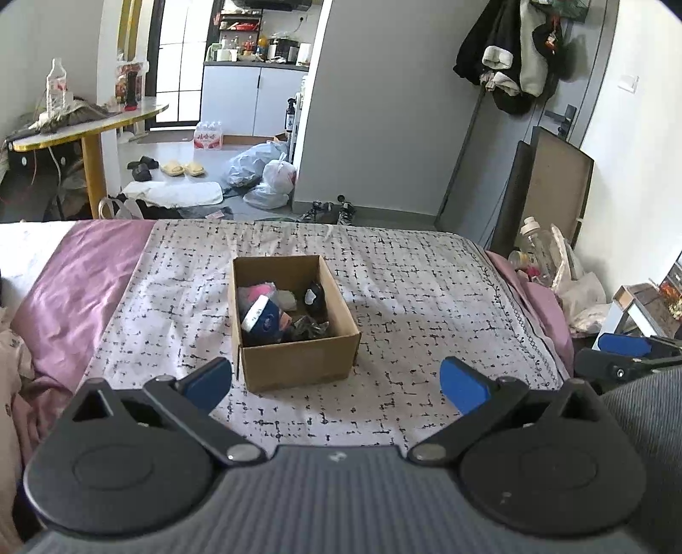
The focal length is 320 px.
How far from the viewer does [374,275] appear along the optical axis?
2.312ft

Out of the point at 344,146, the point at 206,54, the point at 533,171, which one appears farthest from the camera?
the point at 206,54

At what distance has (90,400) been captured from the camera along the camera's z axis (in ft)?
0.22

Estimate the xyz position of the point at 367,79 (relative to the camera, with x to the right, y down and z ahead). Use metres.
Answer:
(0.154, -1.033, 1.353)

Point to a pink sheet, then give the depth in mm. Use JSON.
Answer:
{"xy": [73, 281], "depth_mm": 508}

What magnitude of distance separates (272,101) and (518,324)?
2.57 metres

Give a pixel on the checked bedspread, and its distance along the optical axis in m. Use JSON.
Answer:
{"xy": [405, 298], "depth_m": 0.662}

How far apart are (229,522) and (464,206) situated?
6.244ft

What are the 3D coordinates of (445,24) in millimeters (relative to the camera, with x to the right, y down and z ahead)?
(562, -1351, 1155)

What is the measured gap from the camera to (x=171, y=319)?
49.9cm

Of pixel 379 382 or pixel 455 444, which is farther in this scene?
pixel 379 382

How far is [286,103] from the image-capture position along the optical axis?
7.836 ft

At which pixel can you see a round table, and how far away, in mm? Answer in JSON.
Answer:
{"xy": [90, 124], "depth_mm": 585}

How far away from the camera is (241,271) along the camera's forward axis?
525mm

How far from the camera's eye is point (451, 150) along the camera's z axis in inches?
66.53

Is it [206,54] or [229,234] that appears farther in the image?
[206,54]

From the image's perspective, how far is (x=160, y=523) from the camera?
0.117ft

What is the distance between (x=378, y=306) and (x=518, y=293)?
40.9cm

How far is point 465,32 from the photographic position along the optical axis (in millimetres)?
1183

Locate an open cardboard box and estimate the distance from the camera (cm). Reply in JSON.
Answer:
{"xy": [299, 362], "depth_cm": 40.3}

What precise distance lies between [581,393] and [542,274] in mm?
966
